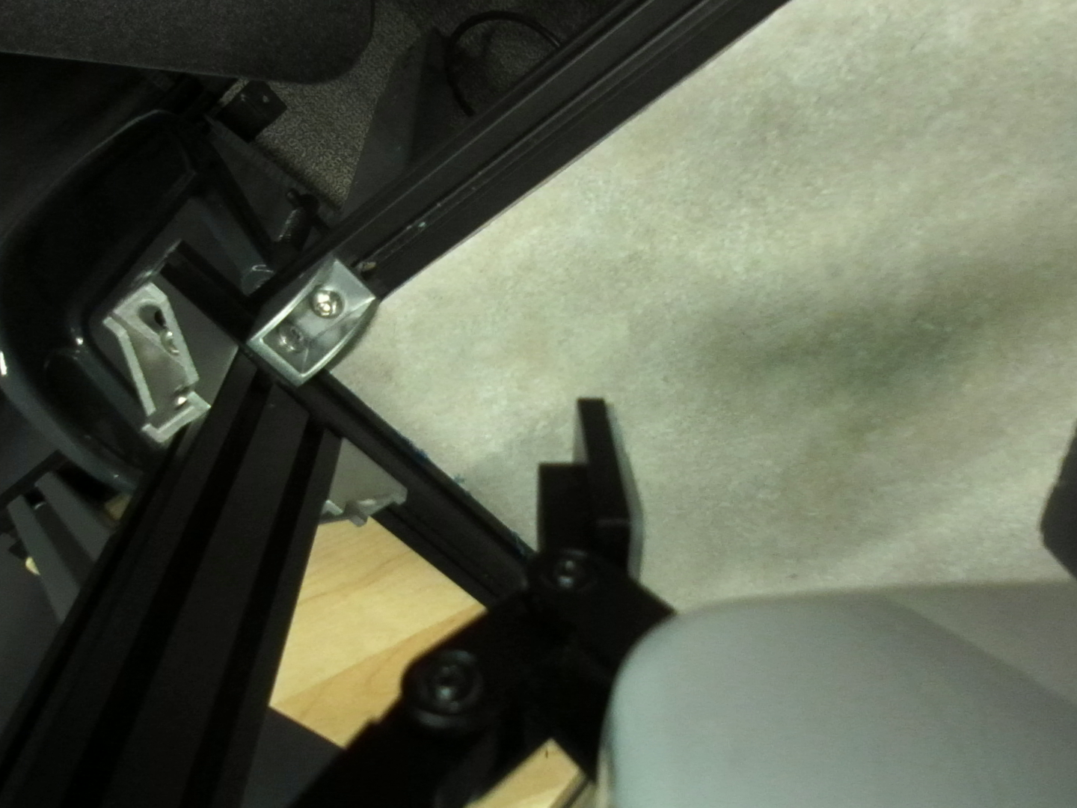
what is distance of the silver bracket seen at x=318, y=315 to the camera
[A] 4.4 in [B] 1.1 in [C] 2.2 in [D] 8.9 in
[D]
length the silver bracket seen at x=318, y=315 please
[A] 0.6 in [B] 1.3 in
[B]
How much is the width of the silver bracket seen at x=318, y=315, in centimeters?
2.3 cm
